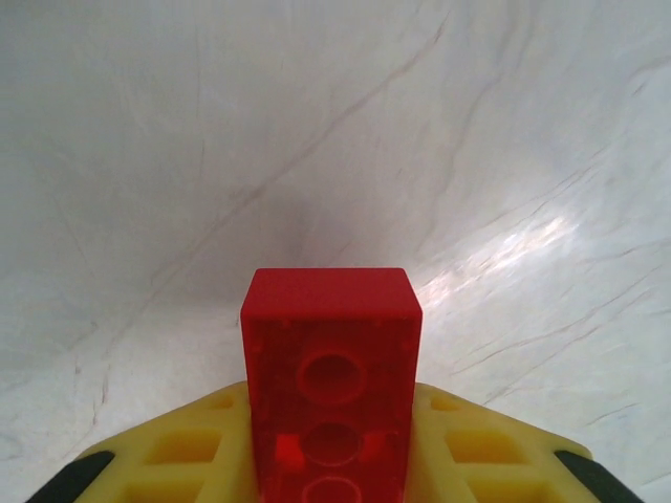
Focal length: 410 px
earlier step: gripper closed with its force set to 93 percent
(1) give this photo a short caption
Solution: red toy brick held in a yellow gripper
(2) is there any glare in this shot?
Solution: yes, there's a bright streak of light reflecting off the surface on the right.
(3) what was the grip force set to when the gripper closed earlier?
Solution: it was set to 93 percent.
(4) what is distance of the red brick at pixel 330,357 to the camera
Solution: 7.2 centimeters.
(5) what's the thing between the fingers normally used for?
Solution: building toy models
